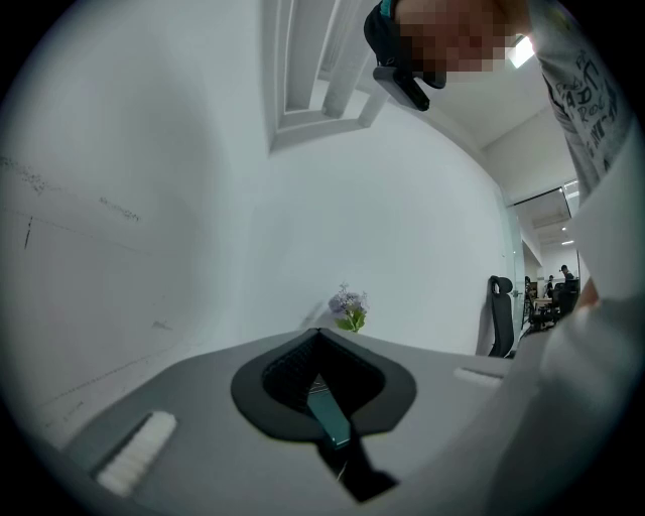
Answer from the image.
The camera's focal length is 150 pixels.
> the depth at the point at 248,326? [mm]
Approx. 515mm
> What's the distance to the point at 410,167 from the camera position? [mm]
Approx. 787mm
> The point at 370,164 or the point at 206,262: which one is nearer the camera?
The point at 206,262
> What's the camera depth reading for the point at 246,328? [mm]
Approx. 512mm
